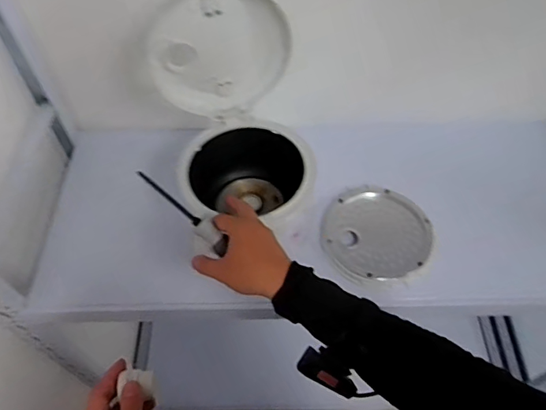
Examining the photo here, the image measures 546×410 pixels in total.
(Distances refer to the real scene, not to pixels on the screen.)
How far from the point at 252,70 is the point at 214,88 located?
67 millimetres

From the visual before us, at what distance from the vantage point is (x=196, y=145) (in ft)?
2.44

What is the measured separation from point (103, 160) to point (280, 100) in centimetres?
48.8

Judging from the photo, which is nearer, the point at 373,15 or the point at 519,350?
the point at 373,15

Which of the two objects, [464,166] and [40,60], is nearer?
[40,60]

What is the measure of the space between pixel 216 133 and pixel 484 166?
0.70m

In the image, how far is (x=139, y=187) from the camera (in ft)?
3.63

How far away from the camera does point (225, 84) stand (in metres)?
0.74

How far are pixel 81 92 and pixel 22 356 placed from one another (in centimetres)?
52.8

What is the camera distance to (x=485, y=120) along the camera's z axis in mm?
1079

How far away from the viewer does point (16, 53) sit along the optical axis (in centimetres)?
82.0

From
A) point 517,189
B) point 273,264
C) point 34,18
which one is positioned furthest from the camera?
point 517,189

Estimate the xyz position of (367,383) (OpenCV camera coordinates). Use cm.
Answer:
(11.0, 20.8, 54.0)

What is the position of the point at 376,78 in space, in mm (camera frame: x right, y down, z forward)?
(263, -322, 1187)

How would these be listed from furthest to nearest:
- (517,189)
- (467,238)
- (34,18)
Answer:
(467,238)
(517,189)
(34,18)

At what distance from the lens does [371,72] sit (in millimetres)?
1200

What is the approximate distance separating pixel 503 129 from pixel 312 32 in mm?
523

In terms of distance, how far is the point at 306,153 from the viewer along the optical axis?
2.437 ft

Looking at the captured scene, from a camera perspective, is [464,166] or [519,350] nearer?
[464,166]

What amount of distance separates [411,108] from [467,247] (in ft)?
1.29

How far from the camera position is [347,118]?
4.107 feet

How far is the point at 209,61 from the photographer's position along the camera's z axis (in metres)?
0.71

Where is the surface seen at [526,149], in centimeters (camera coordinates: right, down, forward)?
(56.4, -12.4, 103.6)
